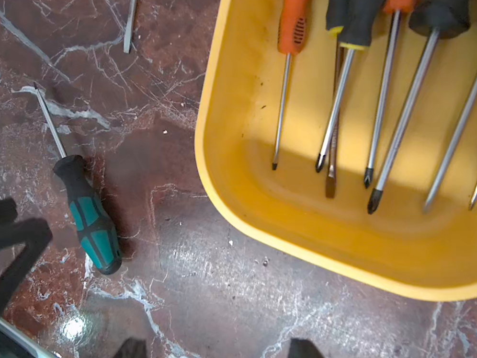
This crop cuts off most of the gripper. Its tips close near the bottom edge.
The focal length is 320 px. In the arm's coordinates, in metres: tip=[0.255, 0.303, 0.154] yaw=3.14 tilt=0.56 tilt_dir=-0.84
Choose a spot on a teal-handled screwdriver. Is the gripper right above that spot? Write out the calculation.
Teal-handled screwdriver: pixel (93, 222)
Where the gripper would land: (296, 231)
Offset right in the picture ≈ -0.159 m
Offset up in the picture ≈ -0.003 m
Picture right, in the arm's axes = (cos(yaw), sin(yaw)) = (cos(3.14), sin(3.14)) = (-1.000, 0.002)
Picture up, in the arm's axes = (-sin(yaw), cos(yaw)) = (-0.002, -1.000)
Move = offset right * picture right + offset up * picture up = -0.159 * (-1.000, 0.002) + (-0.003) * (-0.002, -1.000) = (0.159, 0.003) m
New position = tip + move = (0.255, 0.303) + (0.159, 0.003) = (0.414, 0.306) m
Length of the move = sqrt(0.159^2 + 0.003^2) = 0.159 m
Lined up (within 0.02 m)? 0.159 >= 0.02, so no
